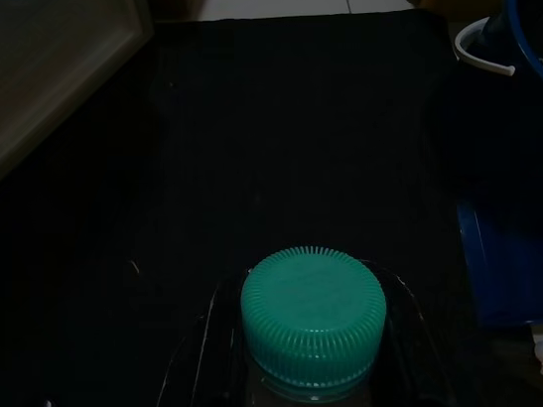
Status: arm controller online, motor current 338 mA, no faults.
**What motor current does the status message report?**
The reported motor current is 338 mA.

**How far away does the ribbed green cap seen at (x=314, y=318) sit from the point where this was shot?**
67 mm.

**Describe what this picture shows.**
A ribbed green cap is held near the bottom of a dim view over a dark surface, with blue objects on the right and a pale-edged panel at the upper left.

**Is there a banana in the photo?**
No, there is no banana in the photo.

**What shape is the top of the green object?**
The top of the green object is round.

